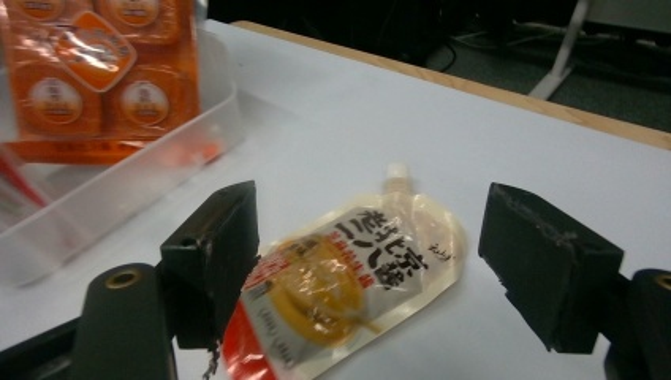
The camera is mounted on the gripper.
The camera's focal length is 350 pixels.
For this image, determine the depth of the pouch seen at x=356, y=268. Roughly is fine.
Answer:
Its depth is about 8 inches.
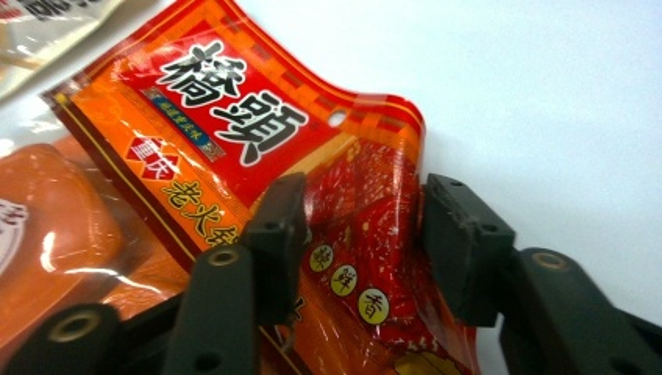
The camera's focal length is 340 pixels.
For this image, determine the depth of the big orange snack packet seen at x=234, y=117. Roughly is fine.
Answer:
Its depth is about 5 inches.
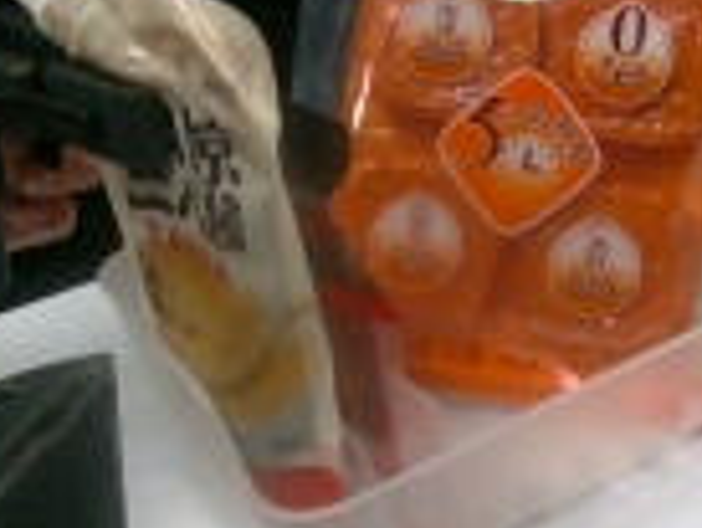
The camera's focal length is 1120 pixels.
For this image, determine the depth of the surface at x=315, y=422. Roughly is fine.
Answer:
Its depth is about 13 inches.
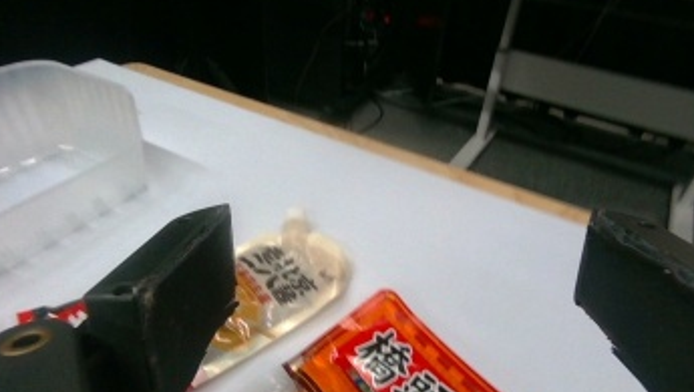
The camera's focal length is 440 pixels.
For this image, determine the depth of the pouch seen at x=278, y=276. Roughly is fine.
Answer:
Its depth is about 13 inches.
